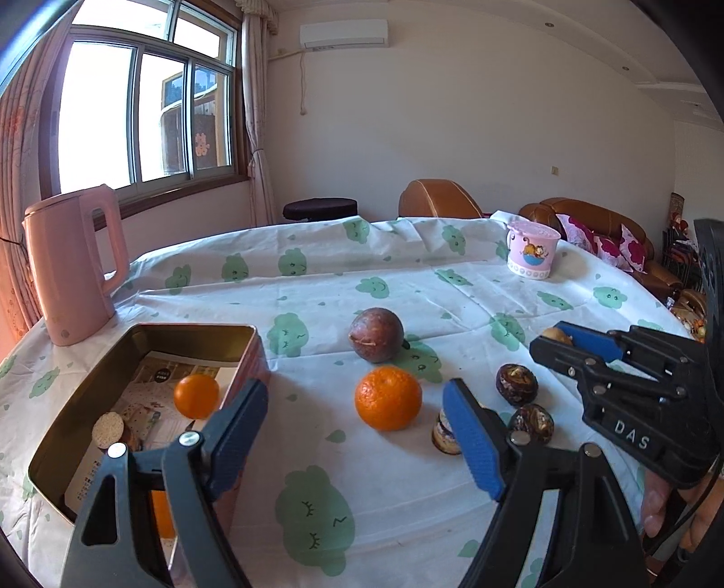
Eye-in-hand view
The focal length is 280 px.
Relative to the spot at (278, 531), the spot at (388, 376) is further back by 68 mm.
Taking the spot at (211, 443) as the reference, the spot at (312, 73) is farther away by 1739 mm.
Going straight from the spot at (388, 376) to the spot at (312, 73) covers 2760 mm.
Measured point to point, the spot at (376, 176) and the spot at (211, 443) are 2552 mm apart.
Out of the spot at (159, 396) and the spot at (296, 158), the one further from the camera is the spot at (296, 158).
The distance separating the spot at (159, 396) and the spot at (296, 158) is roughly 2537 mm.
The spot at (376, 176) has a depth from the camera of 2288 mm.
